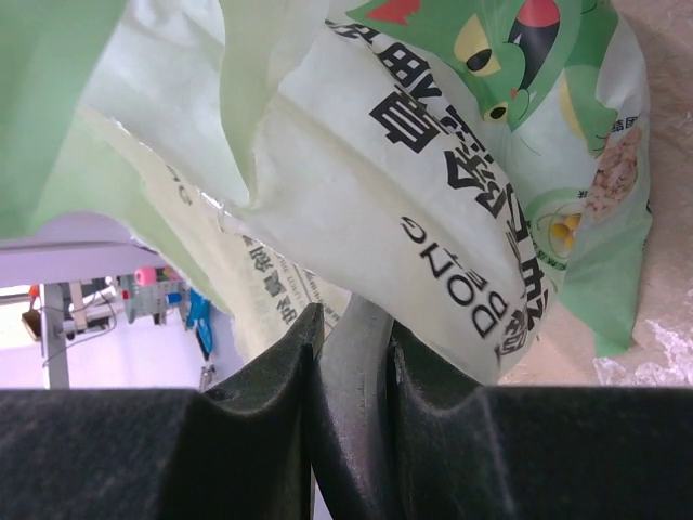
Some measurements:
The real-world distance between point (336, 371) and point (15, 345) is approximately 3552 millimetres.
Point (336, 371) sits 89 millimetres from the camera.
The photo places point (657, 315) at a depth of 215 millimetres.
